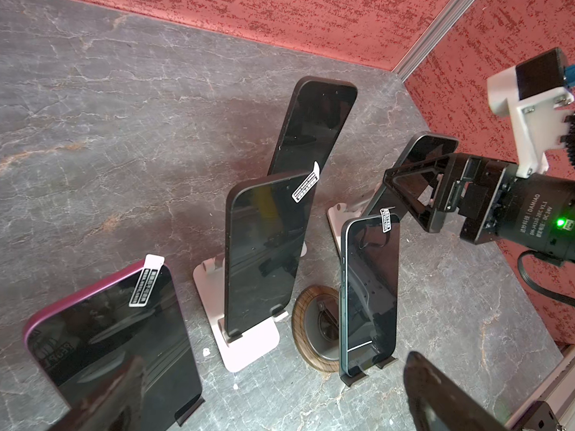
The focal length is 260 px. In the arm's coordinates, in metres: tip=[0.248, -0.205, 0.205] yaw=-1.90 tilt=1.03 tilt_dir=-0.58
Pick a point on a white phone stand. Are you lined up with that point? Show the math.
White phone stand: pixel (258, 341)
Spot straight below the gripper: (201, 376)
Offset right in the image ≈ 0.063 m
Offset up in the image ≈ 0.031 m
Image right, in the arm's axes = (cos(yaw), sin(yaw)) = (cos(-1.90), sin(-1.90)) = (-0.323, -0.946)
Image up, in the arm's axes = (-sin(yaw), cos(yaw)) = (0.946, -0.323)
Move = offset right · image right + offset up · image up = 0.063 · (-0.323, -0.946) + 0.031 · (0.946, -0.323) = (0.009, -0.070) m
New position = tip + move = (0.248, -0.205) + (0.009, -0.070) = (0.257, -0.275) m
Length of the move = √(0.009² + (-0.070)²) = 0.071 m
Lined up (within 0.02 m)? 0.071 ≥ 0.02, so no
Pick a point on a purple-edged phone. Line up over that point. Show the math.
Purple-edged phone: pixel (121, 320)
Spot straight below the gripper: (201, 376)
Offset right in the image ≈ -0.059 m
Offset up in the image ≈ 0.025 m
Image right, in the arm's axes = (cos(yaw), sin(yaw)) = (cos(-1.90), sin(-1.90)) = (-0.323, -0.946)
Image up, in the arm's axes = (-sin(yaw), cos(yaw)) = (0.946, -0.323)
Move = offset right · image right + offset up · image up = -0.059 · (-0.323, -0.946) + 0.025 · (0.946, -0.323) = (0.043, 0.048) m
New position = tip + move = (0.248, -0.205) + (0.043, 0.048) = (0.291, -0.157) m
Length of the move = √(0.043² + 0.048²) = 0.064 m
Lined up to begin with (within 0.02 m)? 0.064 ≥ 0.02, so no
